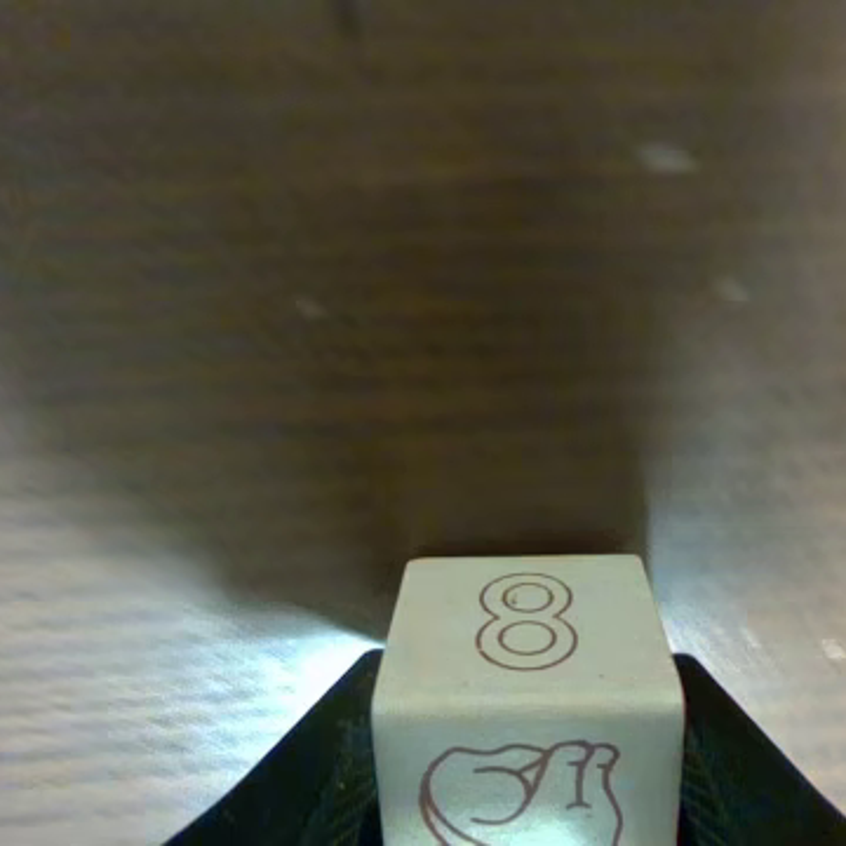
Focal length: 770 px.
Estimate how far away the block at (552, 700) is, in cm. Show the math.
Actual size ≈ 3.0 cm
Edge pixels: (374, 700), (682, 700)
Size in the image = 682 - 374 = 308 px
Distance = focal length * actual size / size in the image = 770 * 3.0 / 308 = 7.5 cm
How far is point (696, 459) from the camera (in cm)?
9.9
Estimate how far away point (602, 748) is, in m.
0.073
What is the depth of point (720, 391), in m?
0.096
